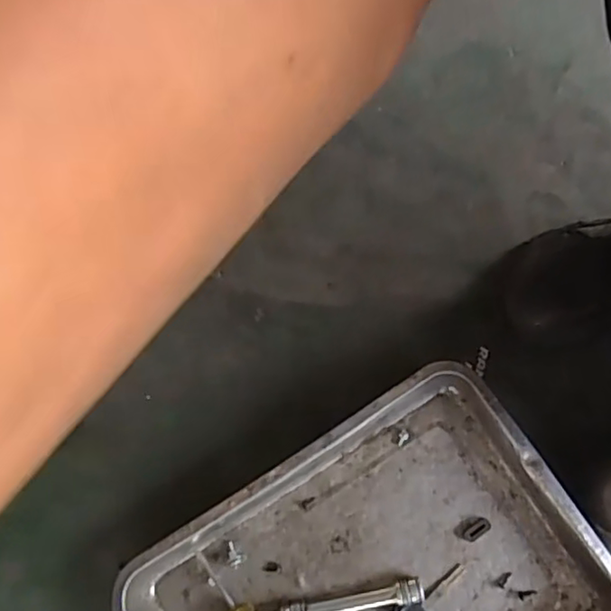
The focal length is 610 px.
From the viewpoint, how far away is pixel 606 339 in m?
0.614

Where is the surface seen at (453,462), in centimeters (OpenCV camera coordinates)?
(14.5, 15.4, 57.3)

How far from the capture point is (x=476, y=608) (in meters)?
0.533

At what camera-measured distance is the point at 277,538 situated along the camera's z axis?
572 mm

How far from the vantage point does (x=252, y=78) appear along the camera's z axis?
10.9 centimetres

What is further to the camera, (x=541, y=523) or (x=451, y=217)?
(x=451, y=217)

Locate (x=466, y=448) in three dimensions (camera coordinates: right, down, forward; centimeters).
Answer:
(15.8, 14.0, 57.6)

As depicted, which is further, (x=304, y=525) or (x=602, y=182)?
(x=602, y=182)

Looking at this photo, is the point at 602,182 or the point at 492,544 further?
the point at 602,182

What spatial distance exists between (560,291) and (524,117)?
21.2cm

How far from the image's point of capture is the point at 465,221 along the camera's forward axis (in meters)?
0.645

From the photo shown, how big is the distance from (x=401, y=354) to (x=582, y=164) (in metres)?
0.303

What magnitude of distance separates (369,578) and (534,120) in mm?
507

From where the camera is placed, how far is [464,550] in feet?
1.796

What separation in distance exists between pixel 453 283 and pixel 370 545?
0.278 meters

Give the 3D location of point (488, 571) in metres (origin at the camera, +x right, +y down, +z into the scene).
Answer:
(0.172, 0.250, 0.541)

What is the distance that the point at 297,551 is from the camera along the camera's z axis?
568 millimetres

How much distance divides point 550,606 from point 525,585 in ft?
0.094

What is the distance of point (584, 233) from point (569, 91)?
0.597 feet

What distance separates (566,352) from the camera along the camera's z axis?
0.624 meters

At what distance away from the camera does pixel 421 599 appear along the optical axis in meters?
0.530
